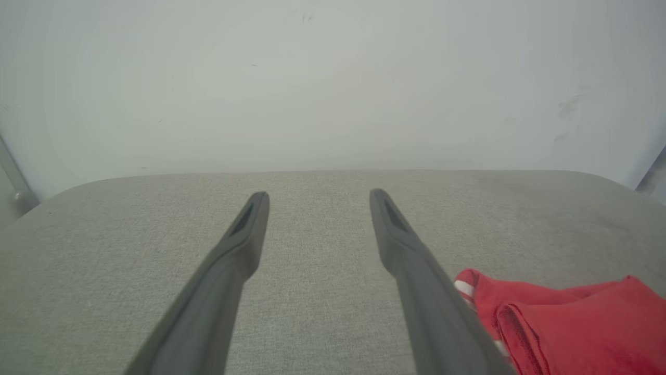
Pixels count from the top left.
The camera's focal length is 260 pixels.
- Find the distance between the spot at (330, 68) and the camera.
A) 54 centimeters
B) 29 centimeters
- A) 54 centimeters
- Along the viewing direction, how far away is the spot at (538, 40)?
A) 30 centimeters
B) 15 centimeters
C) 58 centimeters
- C) 58 centimeters
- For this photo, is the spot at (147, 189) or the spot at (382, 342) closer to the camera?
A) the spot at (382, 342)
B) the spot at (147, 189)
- A) the spot at (382, 342)
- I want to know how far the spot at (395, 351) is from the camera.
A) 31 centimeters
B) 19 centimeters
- B) 19 centimeters
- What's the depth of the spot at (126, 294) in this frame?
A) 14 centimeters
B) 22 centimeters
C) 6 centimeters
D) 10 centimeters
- B) 22 centimeters
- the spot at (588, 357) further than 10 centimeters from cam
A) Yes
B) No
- A) Yes
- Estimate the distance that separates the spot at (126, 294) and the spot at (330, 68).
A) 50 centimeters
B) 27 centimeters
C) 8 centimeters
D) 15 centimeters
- A) 50 centimeters
